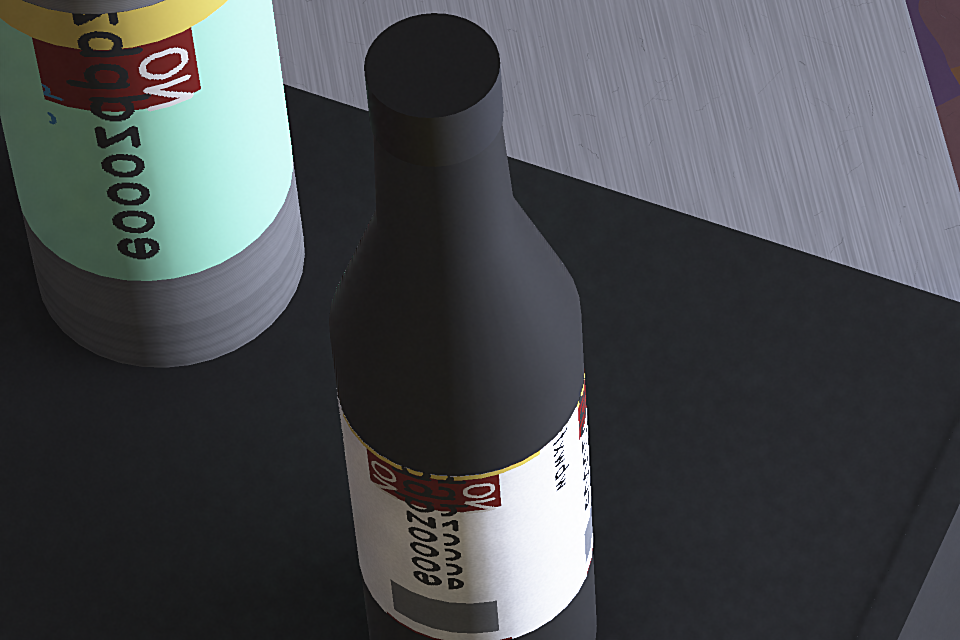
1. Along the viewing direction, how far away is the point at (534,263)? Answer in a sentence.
The distance between the lens and the point at (534,263) is 0.97 metres.
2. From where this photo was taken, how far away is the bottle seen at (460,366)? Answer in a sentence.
The bottle seen at (460,366) is at a depth of 0.97 metres.
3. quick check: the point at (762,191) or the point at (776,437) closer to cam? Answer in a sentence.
Checking the point at (762,191) against the point at (776,437), the one with less depth is the point at (776,437).
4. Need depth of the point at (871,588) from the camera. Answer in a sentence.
Seen from the camera, the point at (871,588) lies at a depth of 1.11 metres.
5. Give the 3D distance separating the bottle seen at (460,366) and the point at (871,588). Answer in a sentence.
A straight line from the bottle seen at (460,366) to the point at (871,588) would be 0.19 metres long.
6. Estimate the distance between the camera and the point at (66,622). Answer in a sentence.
The point at (66,622) has a depth from the camera of 1.11 metres.
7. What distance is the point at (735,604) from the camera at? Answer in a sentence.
Seen from the camera, the point at (735,604) lies at a depth of 1.11 metres.
